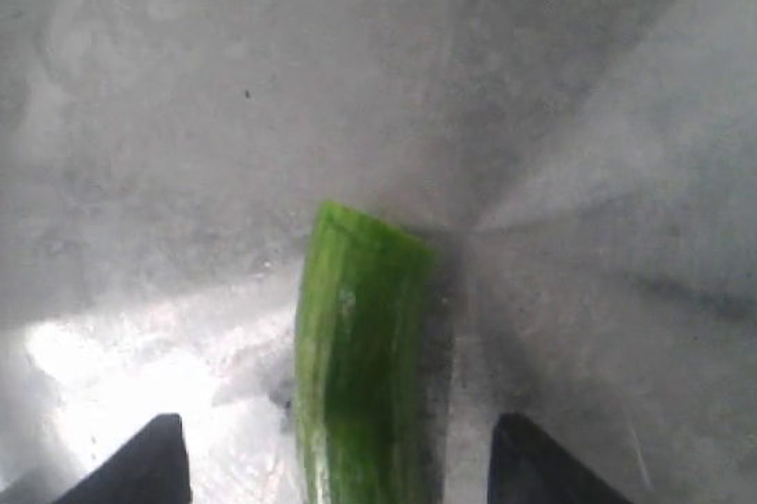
**Question:** Distance, please: fingertips to the green chilli @ (367, 424). (Unit: centimeters) A rough figure will do.
**Answer:** 1cm

